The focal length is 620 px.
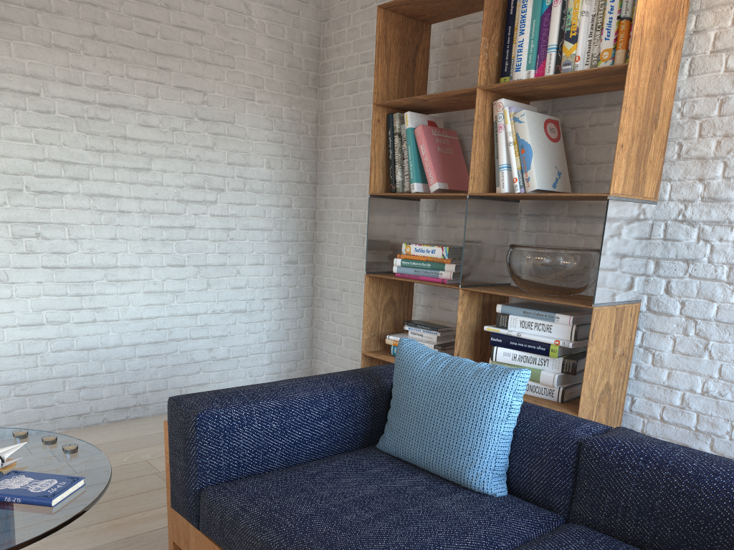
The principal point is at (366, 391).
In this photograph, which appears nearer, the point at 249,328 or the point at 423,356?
the point at 423,356

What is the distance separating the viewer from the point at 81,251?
130 inches

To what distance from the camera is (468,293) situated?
112 inches

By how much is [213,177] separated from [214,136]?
225 millimetres

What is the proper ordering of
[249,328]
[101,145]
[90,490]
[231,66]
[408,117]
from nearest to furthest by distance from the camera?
[90,490]
[408,117]
[101,145]
[231,66]
[249,328]

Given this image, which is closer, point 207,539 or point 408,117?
point 207,539

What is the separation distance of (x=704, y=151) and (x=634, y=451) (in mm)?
1369

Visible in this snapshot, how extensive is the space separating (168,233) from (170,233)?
0.7 inches

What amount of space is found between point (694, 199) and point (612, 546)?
151 cm

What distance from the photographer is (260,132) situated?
3793 mm

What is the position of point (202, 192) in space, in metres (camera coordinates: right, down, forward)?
(-0.96, -1.16, 3.64)

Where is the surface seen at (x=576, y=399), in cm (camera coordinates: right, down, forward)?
(89, 4, 265)

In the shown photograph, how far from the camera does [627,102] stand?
2155 millimetres

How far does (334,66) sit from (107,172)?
1.56 meters

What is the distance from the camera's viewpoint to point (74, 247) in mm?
3267

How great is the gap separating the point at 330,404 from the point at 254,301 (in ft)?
6.75

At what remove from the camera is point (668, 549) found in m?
1.61

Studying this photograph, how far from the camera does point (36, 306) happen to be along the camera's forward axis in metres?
3.21

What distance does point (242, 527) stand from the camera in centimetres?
173

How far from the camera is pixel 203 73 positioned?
137 inches

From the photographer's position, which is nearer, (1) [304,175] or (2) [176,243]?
(2) [176,243]

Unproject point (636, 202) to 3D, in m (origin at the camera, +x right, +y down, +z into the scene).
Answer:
(1.01, -0.71, 2.35)

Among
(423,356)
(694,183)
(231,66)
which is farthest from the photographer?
(231,66)
